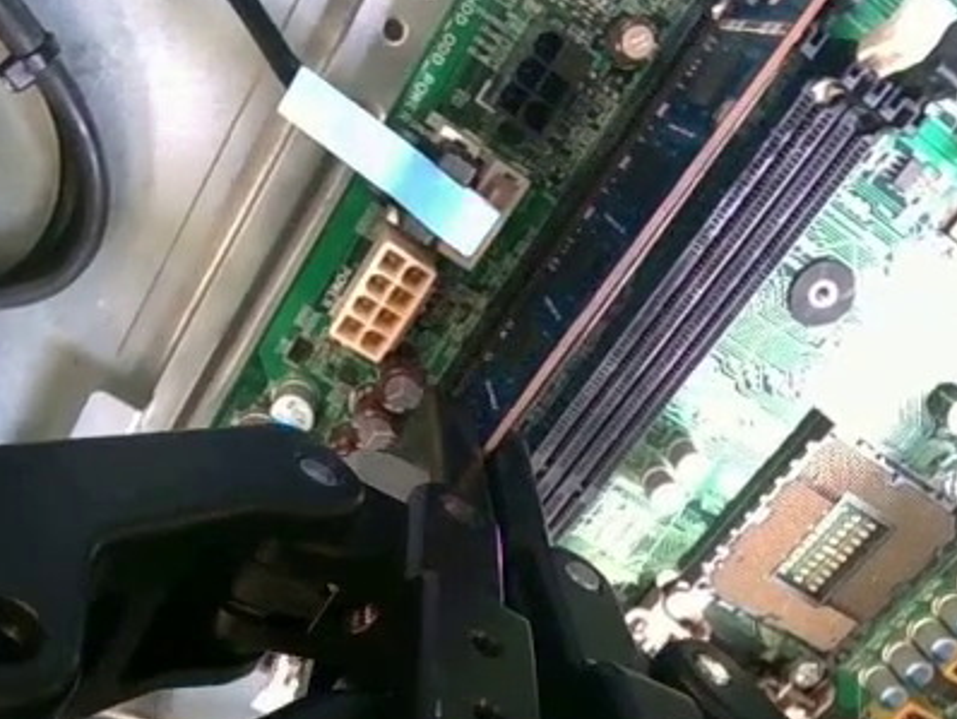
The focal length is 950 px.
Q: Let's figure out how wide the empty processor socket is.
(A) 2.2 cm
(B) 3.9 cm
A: B
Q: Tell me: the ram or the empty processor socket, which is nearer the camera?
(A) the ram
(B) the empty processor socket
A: A
